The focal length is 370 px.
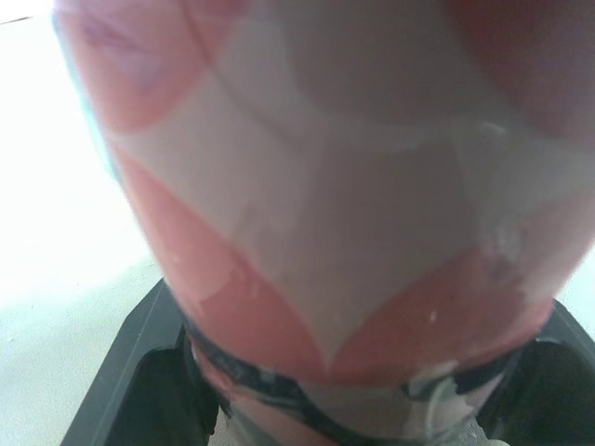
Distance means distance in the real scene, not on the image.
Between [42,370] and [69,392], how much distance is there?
0.012m

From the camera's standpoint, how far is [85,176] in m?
0.169

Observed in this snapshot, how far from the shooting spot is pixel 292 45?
0.153 feet

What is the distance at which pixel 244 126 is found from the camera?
52mm

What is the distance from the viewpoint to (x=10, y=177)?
0.559ft

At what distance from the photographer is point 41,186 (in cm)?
16.3

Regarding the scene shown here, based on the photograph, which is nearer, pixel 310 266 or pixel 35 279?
pixel 310 266

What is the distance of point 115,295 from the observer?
0.376 ft

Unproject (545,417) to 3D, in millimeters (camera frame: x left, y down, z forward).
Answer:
(-43, 34, 63)

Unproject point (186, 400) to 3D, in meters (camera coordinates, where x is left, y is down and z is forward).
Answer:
(0.020, 0.032, 0.066)

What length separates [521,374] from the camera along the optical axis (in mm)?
64

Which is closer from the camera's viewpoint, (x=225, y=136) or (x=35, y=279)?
(x=225, y=136)

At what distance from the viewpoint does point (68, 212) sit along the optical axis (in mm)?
148

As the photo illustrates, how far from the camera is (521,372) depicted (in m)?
0.064

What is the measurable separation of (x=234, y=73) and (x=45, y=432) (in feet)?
0.304

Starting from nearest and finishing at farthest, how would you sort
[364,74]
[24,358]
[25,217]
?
[364,74] → [24,358] → [25,217]

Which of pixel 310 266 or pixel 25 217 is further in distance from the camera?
pixel 25 217

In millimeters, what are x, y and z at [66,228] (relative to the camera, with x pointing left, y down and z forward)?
(90, 2, 140)

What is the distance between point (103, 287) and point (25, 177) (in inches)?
3.68

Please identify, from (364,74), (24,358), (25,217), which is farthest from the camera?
(25,217)

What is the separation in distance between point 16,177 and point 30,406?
12.5 centimetres
